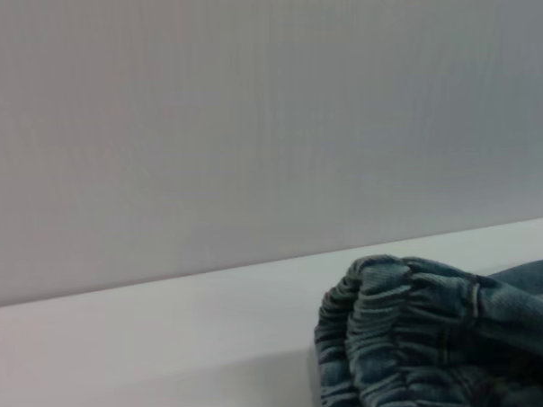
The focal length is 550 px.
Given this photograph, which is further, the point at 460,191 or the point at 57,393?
the point at 460,191

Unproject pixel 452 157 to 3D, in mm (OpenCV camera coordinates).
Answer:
(116, -29, 352)

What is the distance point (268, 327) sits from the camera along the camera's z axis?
30.4cm

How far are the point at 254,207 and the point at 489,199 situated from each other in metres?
0.166

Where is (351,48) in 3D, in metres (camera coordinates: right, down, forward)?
(0.042, -0.083, 0.293)

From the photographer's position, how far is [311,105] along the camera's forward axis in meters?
0.308

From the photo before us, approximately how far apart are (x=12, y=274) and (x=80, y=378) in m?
0.085

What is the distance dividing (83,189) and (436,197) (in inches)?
8.83

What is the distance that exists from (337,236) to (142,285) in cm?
13.1

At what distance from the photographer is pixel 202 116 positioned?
0.299 m

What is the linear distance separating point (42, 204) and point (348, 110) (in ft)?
0.585

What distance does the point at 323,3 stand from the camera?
0.277 metres

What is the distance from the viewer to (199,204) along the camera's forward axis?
329mm

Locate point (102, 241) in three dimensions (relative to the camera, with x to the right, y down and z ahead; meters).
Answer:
(-0.100, 0.022, 0.325)

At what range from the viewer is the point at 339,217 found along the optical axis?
0.360 metres

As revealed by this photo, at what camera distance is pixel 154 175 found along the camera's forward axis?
0.312 meters

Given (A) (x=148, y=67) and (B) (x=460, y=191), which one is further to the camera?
(B) (x=460, y=191)

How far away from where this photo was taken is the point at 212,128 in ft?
0.999

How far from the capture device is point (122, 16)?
260mm

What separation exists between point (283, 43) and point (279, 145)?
0.060 metres
